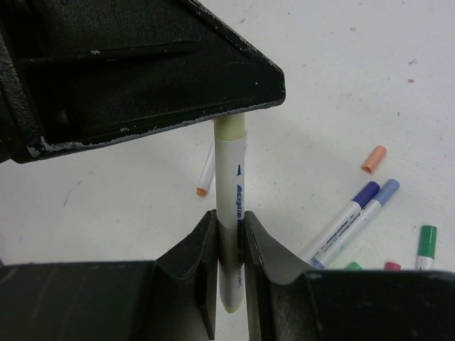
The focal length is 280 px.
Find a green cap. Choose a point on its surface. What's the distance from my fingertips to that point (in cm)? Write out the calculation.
Where the fingertips would meet: at (230, 208), depth ≈ 14.9 cm
Green cap: at (427, 246), depth ≈ 25.9 cm
Ahead = object depth − fingertip depth = 25.9 − 14.9 = 11.0 cm
Right of the fingertips ≈ 18.4 cm
Down from the fingertips ≈ 5.0 cm
Straight-line distance = √(ahead² + right² + down²) = √(11.0² + 18.4² + 5.0²) = 22.0 cm
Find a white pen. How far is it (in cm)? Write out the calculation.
Position in the image: (229, 127)
Edges: (216, 213), (244, 212)
Apparent size = √((244 − 216)² + (213 − 212)²) = 28 px
Actual size ≈ 1.3 cm
Distance = focal length × actual size / apparent size = 280 × 1.3 / 28 = 13.0 cm
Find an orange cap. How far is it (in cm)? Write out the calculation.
Position in the image: (379, 152)
Edges: (365, 171), (383, 146)
Apparent size = √((383 − 365)² + (171 − 146)²) = 31 px
Actual size ≈ 3.3 cm
Distance = focal length × actual size / apparent size = 280 × 3.3 / 31 = 29.8 cm
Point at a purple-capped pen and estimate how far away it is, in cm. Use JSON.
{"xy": [352, 209], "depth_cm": 28.6}
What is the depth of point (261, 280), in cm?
6.5
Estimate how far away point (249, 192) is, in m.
0.330
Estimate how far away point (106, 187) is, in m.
0.385
